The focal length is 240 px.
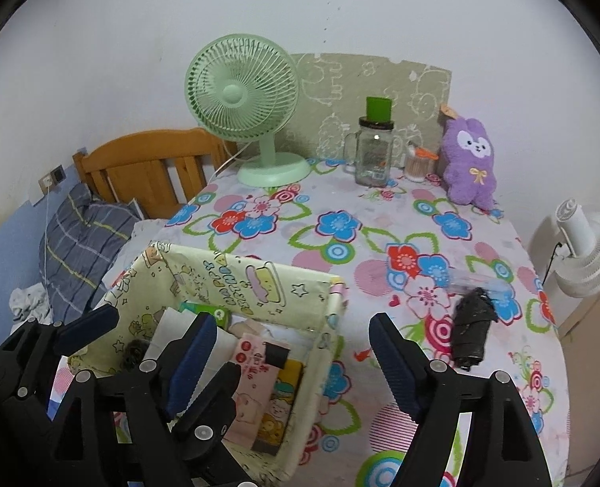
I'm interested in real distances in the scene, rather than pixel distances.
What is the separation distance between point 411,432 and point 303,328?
15.3 centimetres

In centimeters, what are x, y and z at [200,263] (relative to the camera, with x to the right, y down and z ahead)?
(-9.2, 1.8, 21.5)

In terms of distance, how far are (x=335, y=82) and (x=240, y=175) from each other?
326mm

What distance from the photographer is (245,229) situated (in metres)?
0.403

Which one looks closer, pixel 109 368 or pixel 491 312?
pixel 109 368

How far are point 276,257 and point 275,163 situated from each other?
0.297m

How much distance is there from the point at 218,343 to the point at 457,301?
28.8cm

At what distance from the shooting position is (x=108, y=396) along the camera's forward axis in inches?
1.98

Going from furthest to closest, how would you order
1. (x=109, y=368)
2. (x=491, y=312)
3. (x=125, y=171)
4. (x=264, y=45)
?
(x=125, y=171)
(x=264, y=45)
(x=491, y=312)
(x=109, y=368)

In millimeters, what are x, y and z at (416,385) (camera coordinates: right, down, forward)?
(40, 47, 65)

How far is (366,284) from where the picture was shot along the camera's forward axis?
0.991 feet

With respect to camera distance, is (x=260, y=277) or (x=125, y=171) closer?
(x=260, y=277)

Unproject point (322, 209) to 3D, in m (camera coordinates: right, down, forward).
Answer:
(0.041, -0.061, 0.436)

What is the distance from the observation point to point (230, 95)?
0.349 metres

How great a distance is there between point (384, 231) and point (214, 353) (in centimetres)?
31.0

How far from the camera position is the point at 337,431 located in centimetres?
17.0

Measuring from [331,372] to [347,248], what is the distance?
7.32 inches

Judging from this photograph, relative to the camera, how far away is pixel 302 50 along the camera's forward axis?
45.2 centimetres

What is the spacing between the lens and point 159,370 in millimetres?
67

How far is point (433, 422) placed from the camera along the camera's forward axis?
0.046 meters

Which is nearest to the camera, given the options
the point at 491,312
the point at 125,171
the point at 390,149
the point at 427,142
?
the point at 491,312

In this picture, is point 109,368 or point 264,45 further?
point 264,45

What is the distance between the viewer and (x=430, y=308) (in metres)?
0.266
